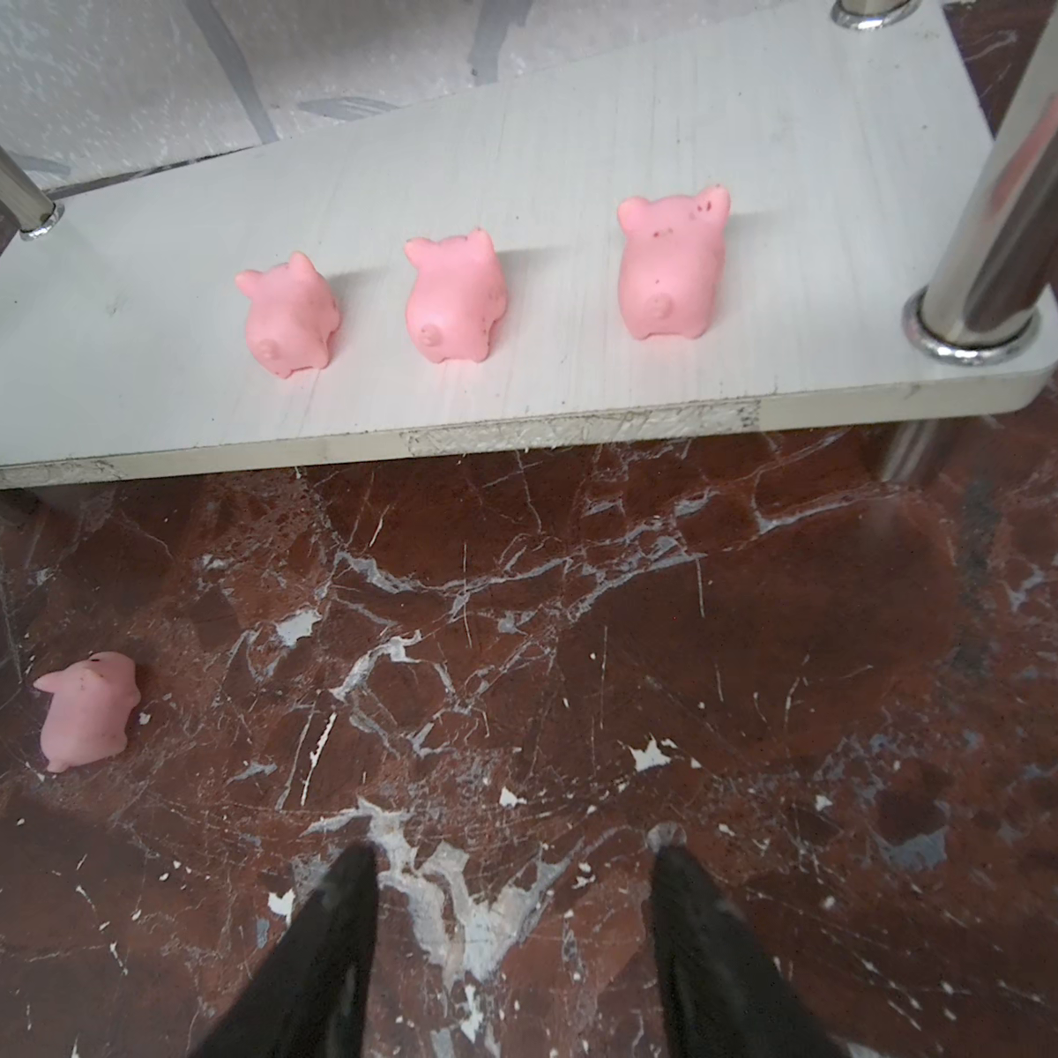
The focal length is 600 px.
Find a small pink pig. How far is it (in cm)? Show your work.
Location: (295, 310)
Edge pixels: (273, 267), (307, 367)
Apparent span = sqrt((307 - 273)**2 + (367 - 267)**2) = 106 px
True span ~ 3.8 cm
Depth = focal length * true span / apparent span = 600 * 3.8 / 106 = 21.5 cm
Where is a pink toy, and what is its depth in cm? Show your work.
Location: (672, 258)
Edge pixels: (621, 262), (723, 261)
Apparent span = sqrt((723 - 621)**2 + (262 - 261)**2) = 102 px
True span ~ 3.0 cm
Depth = focal length * true span / apparent span = 600 * 3.0 / 102 = 17.6 cm
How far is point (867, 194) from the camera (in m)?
0.197
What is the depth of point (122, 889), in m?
0.232
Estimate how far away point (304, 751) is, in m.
0.237
